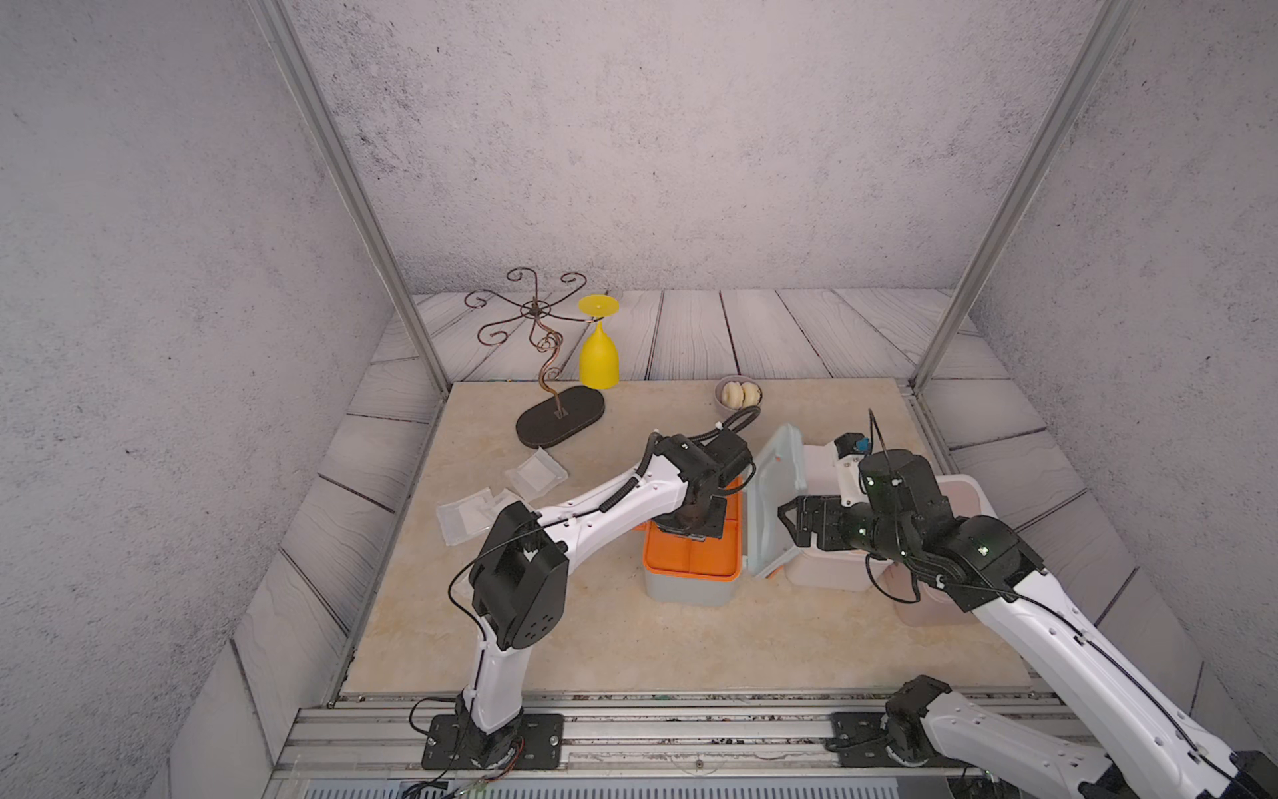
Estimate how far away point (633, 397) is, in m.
1.217
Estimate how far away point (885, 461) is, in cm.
54.1
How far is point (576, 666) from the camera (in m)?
0.826
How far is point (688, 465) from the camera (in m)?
0.610
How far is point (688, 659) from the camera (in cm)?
82.9
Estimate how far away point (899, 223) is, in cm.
96.5
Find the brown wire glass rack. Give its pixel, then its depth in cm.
(544, 419), 115.0 cm
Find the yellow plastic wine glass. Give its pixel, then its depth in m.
(599, 353), 0.965 m
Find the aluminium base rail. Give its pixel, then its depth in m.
(665, 736), 0.762 m
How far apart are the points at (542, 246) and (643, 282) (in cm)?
21.8
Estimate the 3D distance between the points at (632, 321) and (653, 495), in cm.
65.4
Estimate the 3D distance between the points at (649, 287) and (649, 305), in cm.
4.4
